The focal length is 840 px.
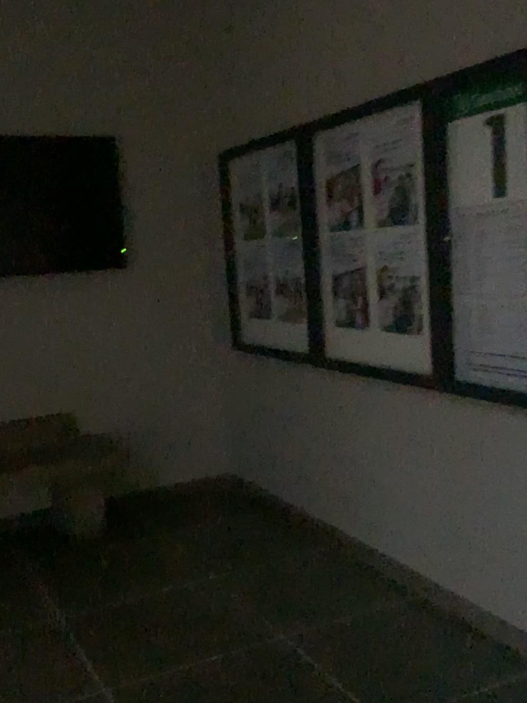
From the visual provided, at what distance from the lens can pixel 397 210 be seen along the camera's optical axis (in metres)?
3.34

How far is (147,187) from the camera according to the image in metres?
4.86

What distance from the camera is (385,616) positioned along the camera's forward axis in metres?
3.27

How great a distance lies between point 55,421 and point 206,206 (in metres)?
1.51

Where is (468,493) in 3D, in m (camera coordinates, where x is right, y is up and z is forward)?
(0.77, -0.53, 3.16)

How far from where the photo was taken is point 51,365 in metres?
4.71

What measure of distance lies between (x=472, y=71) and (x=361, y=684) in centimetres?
207

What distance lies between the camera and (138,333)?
492 centimetres

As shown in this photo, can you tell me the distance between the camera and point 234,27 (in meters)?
4.54

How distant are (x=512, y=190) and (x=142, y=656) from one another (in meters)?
2.08

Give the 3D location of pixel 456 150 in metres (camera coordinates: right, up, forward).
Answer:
(0.68, 0.71, 2.98)

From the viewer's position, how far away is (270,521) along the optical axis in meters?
4.55

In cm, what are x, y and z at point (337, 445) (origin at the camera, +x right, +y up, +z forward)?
(35, -45, 402)

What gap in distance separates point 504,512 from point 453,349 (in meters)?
0.61

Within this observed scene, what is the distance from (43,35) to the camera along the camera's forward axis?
4518 millimetres

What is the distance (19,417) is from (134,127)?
69.3 inches

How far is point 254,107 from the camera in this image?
14.5 feet

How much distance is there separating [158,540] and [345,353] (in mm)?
1391
